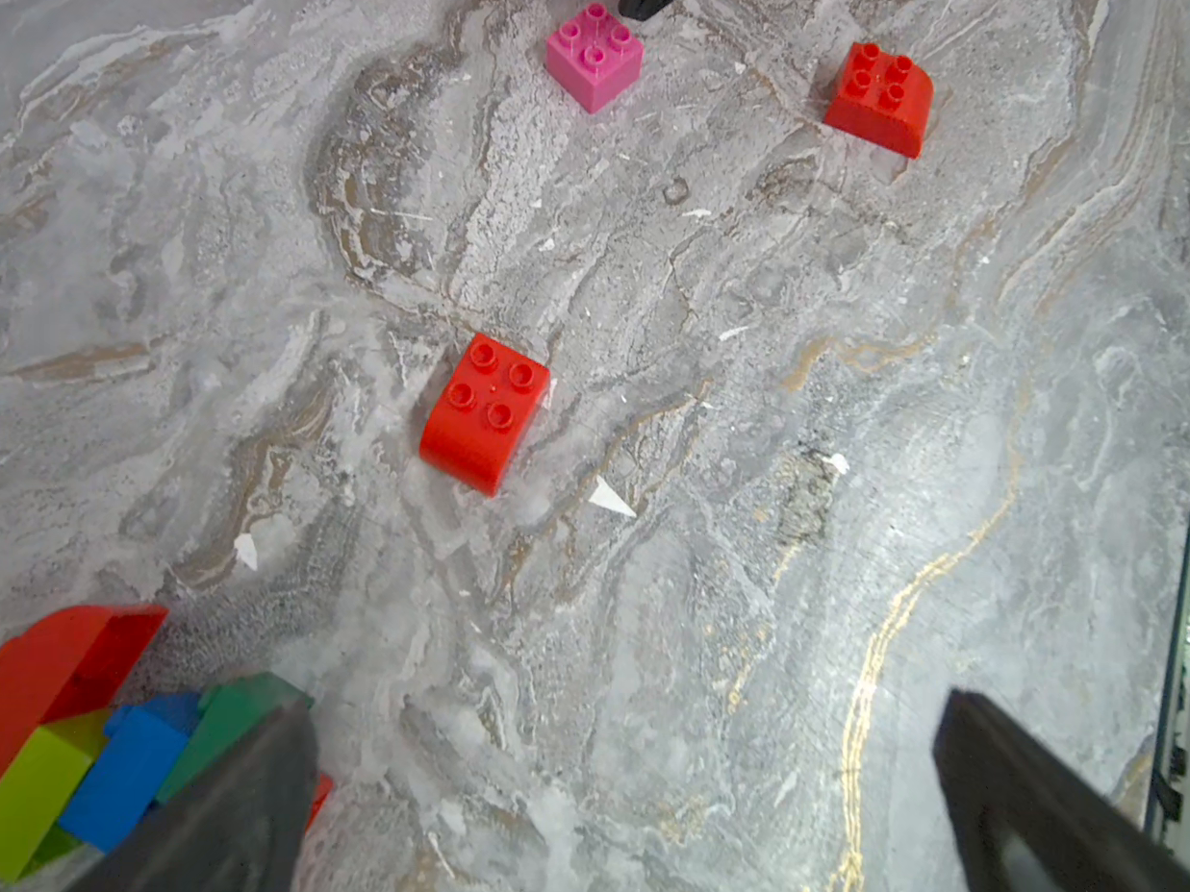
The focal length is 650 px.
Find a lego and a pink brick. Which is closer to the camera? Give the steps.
Lego: pixel (473, 429), depth ≈ 23.0 cm
Pink brick: pixel (595, 52), depth ≈ 28.2 cm
Compare the depths: 23.0 < 28.2
Closer to the camera: lego
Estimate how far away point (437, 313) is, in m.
0.263
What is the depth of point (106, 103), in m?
0.277
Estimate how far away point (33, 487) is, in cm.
23.0
